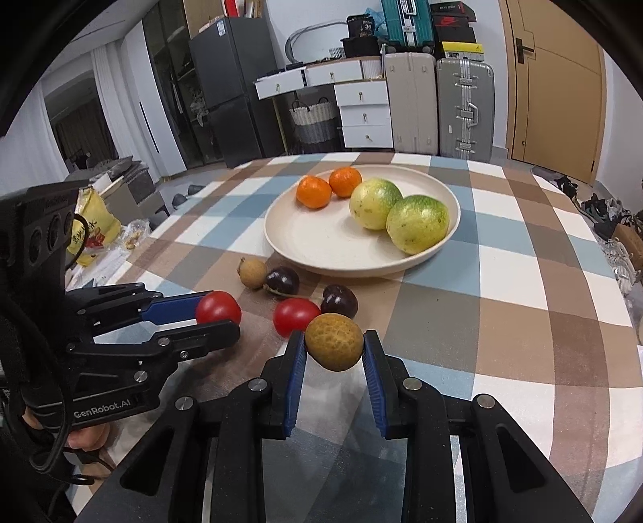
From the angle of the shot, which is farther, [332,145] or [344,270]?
[332,145]

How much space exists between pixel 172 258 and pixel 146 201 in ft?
5.806

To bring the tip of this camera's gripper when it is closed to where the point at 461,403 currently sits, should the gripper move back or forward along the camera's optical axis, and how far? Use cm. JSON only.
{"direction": "back", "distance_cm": 6.0}

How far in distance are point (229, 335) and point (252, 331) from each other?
6.0cm

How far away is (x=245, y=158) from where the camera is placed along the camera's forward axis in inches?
83.47

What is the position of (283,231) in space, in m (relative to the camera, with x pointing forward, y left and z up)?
(0.281, 0.059, 0.054)

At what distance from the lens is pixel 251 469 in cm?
4.4

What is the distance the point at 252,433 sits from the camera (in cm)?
5.7

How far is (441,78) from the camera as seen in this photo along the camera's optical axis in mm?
1056

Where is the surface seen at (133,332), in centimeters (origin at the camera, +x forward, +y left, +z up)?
(21.7, 24.0, -6.6)

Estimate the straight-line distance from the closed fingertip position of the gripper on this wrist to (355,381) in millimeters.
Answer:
46

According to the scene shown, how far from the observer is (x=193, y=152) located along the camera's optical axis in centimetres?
246.9

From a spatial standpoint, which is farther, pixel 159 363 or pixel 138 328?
pixel 138 328

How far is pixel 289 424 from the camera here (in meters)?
0.069

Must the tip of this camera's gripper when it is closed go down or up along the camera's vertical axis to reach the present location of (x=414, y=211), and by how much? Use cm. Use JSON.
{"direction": "up", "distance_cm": 9.3}

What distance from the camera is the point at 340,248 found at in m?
0.255

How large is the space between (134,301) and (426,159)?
48.4cm

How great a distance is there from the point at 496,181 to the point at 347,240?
0.288 m

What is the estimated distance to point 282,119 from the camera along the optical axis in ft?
6.160

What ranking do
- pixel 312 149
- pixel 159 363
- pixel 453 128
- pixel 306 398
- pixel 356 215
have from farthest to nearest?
1. pixel 312 149
2. pixel 453 128
3. pixel 356 215
4. pixel 306 398
5. pixel 159 363

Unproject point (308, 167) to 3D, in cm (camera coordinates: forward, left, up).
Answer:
(45.3, 4.9, 21.9)

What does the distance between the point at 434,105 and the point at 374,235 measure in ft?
5.206

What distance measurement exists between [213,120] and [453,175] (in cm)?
250.7

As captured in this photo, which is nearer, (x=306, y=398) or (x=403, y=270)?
(x=306, y=398)

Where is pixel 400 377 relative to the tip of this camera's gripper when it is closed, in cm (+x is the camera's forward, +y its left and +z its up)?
(-4.6, -2.3, 0.0)

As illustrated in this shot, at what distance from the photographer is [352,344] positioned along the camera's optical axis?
0.116m

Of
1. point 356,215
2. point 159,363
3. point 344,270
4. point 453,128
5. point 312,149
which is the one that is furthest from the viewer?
point 312,149
